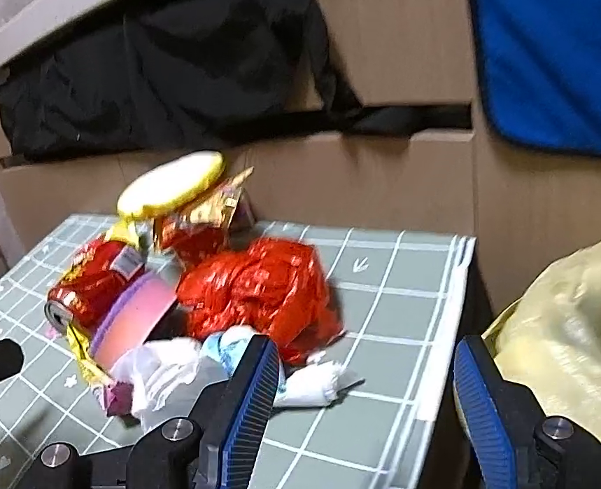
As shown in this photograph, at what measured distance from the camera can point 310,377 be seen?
24.9 cm

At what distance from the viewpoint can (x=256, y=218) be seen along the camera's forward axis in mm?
472

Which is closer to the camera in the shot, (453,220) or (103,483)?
(103,483)

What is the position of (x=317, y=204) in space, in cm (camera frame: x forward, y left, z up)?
(42.7, -1.7, 3.9)

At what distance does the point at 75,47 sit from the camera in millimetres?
448

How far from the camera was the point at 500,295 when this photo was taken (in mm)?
386

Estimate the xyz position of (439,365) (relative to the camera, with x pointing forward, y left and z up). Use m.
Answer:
(0.259, -0.087, -0.079)

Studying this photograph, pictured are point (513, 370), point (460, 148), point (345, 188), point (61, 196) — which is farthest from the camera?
point (61, 196)

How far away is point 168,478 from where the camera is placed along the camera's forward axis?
0.07m

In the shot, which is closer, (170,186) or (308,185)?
(170,186)

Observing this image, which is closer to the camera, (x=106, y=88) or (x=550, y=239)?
(x=550, y=239)

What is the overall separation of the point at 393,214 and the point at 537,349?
0.20 meters

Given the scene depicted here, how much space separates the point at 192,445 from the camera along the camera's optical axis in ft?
0.26

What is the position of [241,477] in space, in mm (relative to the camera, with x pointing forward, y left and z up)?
(79, 14, -48)

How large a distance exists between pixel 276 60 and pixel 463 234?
0.23 meters

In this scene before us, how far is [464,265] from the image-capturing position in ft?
1.08

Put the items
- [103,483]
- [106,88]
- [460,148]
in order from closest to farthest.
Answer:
[103,483]
[460,148]
[106,88]

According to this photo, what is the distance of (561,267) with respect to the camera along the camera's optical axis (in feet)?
0.90

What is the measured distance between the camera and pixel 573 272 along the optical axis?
0.27 metres

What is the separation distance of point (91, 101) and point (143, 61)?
0.12m

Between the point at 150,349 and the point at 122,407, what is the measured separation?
0.06 m

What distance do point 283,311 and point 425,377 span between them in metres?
0.10

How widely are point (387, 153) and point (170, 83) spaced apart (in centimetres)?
23.6
